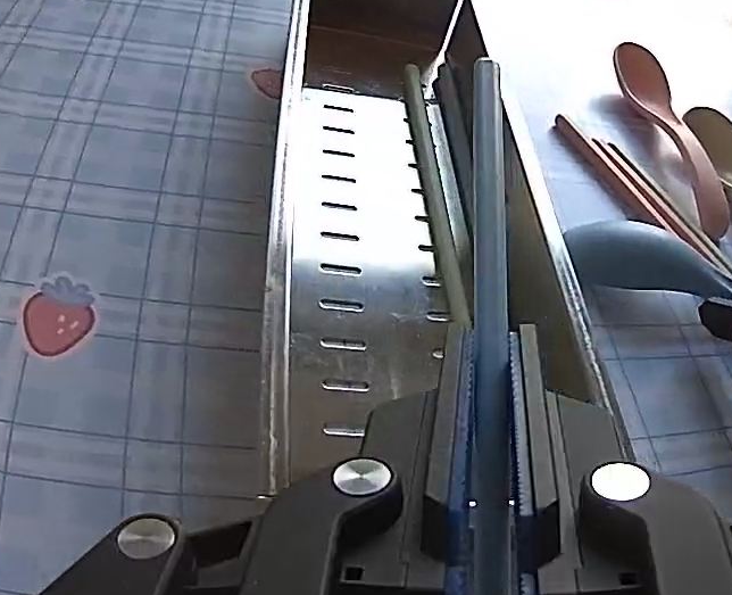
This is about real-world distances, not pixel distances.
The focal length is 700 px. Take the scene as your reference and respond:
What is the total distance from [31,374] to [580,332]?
0.541ft

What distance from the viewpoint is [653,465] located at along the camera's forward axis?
221mm

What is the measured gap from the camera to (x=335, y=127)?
301mm

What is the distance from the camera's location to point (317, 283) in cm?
24.4

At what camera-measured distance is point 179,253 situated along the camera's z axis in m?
0.239

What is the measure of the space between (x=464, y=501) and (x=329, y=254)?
17.5 cm

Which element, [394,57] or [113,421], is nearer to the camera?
[113,421]

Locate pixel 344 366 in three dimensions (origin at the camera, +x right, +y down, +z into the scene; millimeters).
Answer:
(-7, 22, 225)

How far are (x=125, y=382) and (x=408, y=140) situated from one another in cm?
16.9

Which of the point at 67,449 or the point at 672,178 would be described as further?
the point at 672,178

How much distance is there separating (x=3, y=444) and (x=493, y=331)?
5.65 inches

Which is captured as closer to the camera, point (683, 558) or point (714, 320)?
point (683, 558)

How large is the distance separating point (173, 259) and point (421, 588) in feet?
0.601

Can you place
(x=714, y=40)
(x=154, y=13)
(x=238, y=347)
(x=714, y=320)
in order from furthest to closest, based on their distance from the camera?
1. (x=714, y=40)
2. (x=154, y=13)
3. (x=714, y=320)
4. (x=238, y=347)

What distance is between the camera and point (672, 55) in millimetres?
443

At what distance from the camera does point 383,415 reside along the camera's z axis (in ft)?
0.338

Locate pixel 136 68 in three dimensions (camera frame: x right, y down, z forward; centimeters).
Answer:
(-10.8, -9.9, 29.7)

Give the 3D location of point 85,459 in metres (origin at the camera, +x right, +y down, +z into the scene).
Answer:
(-0.080, 0.048, 0.185)

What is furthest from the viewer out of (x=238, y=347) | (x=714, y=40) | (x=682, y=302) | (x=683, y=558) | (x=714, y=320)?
(x=714, y=40)

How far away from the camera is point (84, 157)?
0.838 ft

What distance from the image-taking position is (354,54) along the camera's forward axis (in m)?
0.344

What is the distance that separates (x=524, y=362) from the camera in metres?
0.112

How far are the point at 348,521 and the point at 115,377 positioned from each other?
14.3cm
